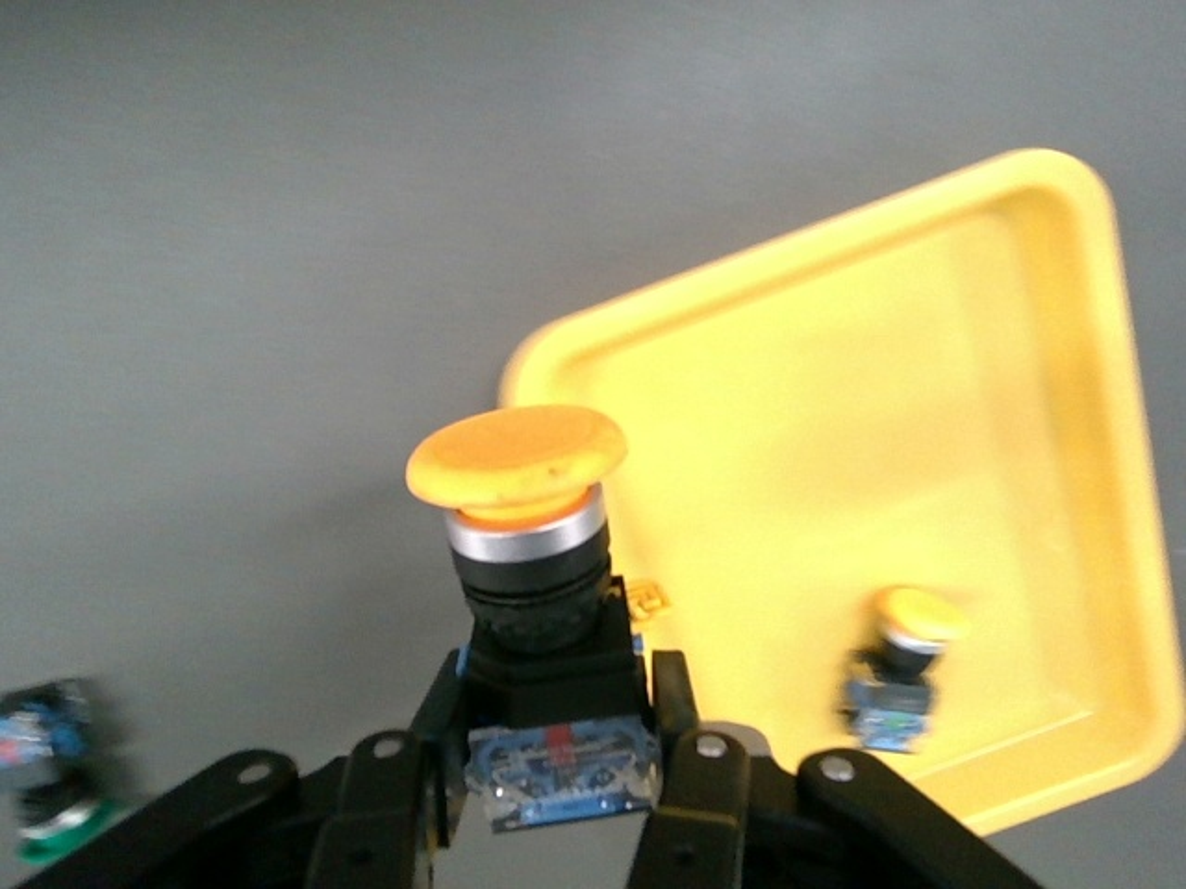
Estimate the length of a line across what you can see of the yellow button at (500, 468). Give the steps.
Real size ≈ 3.9 cm
Edges: (406, 476), (620, 459)
Size in pixels = √((620 - 406)² + (476 - 459)²) = 215 px
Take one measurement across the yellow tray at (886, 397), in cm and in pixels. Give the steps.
Real size ≈ 24.6 cm
Edges: (649, 623), (1146, 439)
Size in pixels = √((1146 - 649)² + (623 - 439)²) = 530 px
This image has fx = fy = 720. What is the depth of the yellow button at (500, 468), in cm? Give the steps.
Depth = focal length · real size / size in pixels = 720 · 3.9 / 215 = 13.1 cm
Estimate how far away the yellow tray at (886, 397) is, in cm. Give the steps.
Depth = focal length · real size / size in pixels = 720 · 24.6 / 530 = 33.4 cm
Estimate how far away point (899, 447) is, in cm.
34.7
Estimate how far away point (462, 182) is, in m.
0.30
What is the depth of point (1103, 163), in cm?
31.9
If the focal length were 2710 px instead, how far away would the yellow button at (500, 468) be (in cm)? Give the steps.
Depth = focal length · real size / size in pixels = 2710 · 3.9 / 215 = 49.2 cm
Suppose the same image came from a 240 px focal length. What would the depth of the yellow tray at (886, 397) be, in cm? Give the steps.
Depth = focal length · real size / size in pixels = 240 · 24.6 / 530 = 11.1 cm
